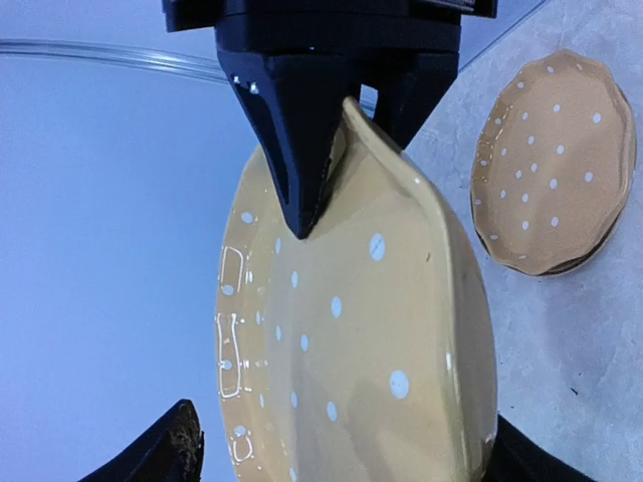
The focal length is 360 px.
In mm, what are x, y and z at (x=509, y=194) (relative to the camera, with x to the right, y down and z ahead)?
(175, -44, 299)

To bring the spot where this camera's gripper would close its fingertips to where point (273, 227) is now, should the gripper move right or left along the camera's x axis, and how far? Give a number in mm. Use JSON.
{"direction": "left", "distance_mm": 26}

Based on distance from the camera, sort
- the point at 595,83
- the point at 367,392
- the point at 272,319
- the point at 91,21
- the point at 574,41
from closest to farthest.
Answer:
the point at 367,392 → the point at 272,319 → the point at 595,83 → the point at 574,41 → the point at 91,21

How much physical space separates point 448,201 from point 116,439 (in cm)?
64.3

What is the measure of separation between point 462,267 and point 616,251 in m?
0.24

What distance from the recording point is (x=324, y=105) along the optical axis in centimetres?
9.3

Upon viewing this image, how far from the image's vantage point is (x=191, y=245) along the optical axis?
56.4cm

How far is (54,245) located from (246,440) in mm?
527

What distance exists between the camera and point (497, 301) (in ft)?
1.07

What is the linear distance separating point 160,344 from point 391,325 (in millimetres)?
540

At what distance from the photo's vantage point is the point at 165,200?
56.2 cm

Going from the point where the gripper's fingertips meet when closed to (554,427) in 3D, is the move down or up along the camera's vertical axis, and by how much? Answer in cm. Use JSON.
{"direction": "down", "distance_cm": 10.1}

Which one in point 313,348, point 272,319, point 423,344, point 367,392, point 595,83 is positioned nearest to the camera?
point 423,344

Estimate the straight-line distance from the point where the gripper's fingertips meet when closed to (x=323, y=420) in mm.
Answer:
29

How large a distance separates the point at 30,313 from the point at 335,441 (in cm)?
61.4

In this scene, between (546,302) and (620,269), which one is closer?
(620,269)

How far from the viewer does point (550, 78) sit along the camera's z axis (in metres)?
0.25

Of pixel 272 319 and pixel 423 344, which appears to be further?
pixel 272 319

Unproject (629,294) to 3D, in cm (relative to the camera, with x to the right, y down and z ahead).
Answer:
(22.2, 3.8, 18.7)

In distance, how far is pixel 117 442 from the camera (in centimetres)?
46.5

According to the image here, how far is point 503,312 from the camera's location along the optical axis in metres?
0.31

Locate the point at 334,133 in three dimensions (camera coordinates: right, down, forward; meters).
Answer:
(0.003, -0.032, 0.102)

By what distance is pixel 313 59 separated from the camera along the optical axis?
0.08 meters

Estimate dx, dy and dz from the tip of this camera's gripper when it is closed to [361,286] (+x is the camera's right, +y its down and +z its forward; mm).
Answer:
(10, -38, 6)

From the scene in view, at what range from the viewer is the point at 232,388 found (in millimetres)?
196

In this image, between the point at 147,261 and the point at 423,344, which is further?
the point at 147,261
